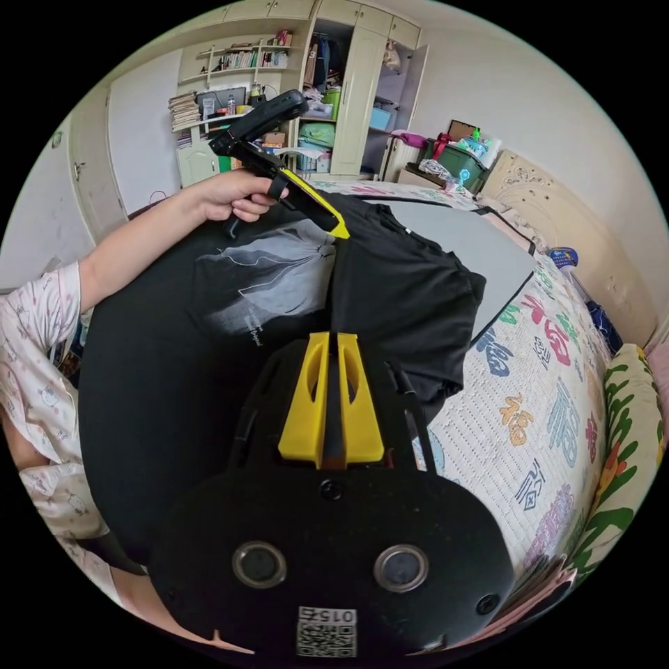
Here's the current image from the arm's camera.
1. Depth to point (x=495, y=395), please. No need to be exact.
24 cm.
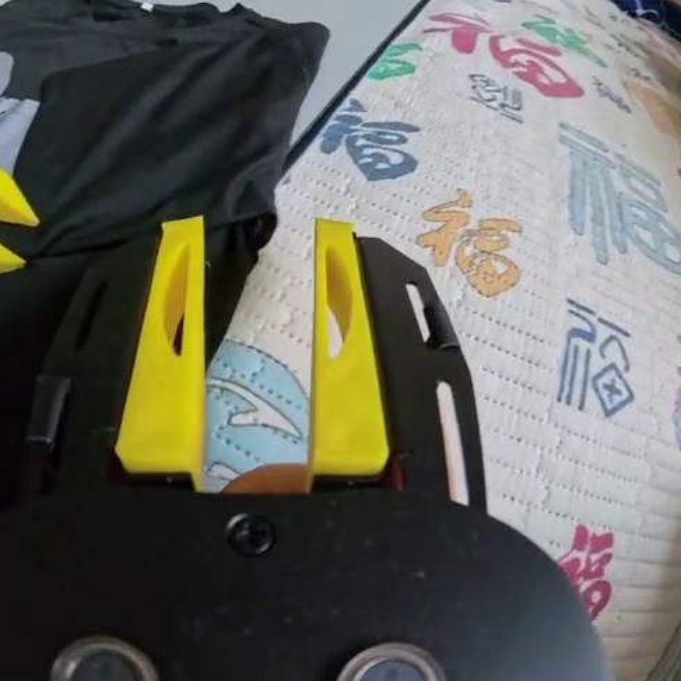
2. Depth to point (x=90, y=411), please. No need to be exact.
6 cm.
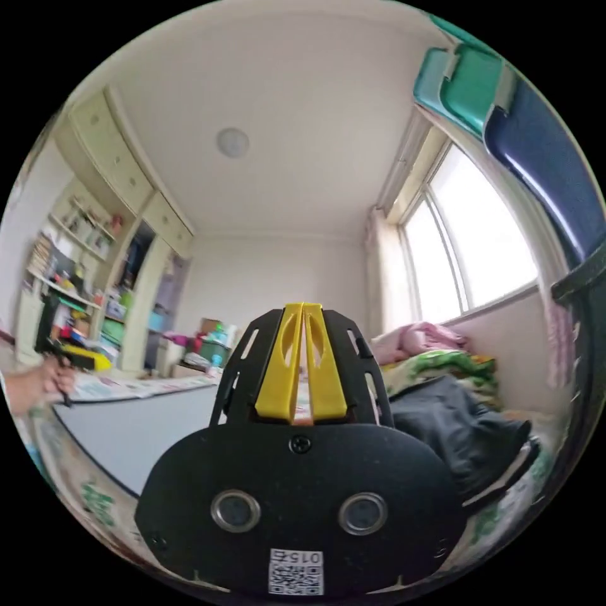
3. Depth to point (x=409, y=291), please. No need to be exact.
225 cm.
